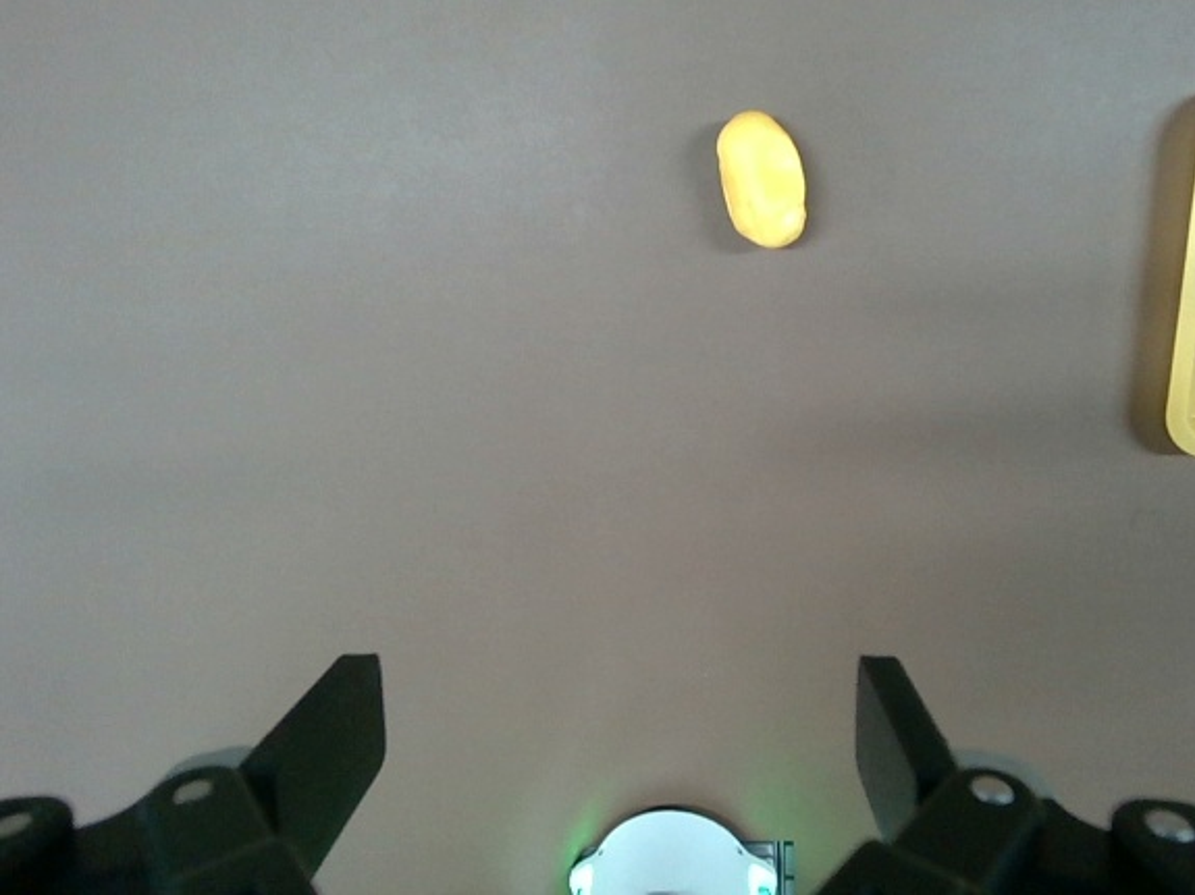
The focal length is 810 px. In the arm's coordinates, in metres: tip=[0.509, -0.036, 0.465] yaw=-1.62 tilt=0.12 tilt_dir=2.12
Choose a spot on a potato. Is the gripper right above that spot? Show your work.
Potato: at (763, 181)
Spot straight below the gripper: (716, 393)
Offset right in the image ≈ 0.037 m
Offset up in the image ≈ 0.151 m
Image right, in the arm's axes = (cos(yaw), sin(yaw)) = (cos(-1.62), sin(-1.62)) = (-0.049, -0.999)
Image up, in the arm's axes = (-sin(yaw), cos(yaw)) = (0.999, -0.049)
Move = offset right × image right + offset up × image up = 0.037 × (-0.049, -0.999) + 0.151 × (0.999, -0.049) = (0.149, -0.044) m
New position = tip + move = (0.509, -0.036) + (0.149, -0.044) = (0.658, -0.080) m
Length of the move = √(0.149² + (-0.044)²) = 0.155 m
Lined up (within 0.02 m)? 0.155 ≥ 0.02, so no
